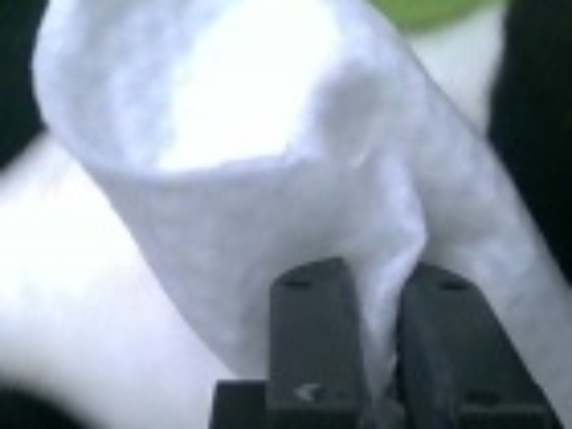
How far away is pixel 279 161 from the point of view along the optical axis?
3.76 inches

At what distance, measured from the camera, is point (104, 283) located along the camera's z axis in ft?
0.350

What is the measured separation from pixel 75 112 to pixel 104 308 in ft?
0.076

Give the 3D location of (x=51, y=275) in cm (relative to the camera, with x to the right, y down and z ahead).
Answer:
(-3.3, 0.9, 12.4)

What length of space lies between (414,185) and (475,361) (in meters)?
0.028

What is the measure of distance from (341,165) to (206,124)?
0.016 metres

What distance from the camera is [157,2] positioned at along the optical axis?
10.6cm

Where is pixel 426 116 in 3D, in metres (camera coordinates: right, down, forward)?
(0.016, -0.011, 0.100)

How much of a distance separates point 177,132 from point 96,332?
2.6 cm

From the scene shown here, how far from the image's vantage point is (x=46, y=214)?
0.126m

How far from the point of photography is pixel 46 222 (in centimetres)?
12.6

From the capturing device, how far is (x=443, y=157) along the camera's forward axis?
0.100 m

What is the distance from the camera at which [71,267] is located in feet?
0.402

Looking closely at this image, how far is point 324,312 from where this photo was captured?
0.294 feet

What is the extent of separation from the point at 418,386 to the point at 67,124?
0.152 ft

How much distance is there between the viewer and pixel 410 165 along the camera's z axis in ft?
0.332

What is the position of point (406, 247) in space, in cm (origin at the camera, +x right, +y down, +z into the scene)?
(1.4, 0.4, 10.2)
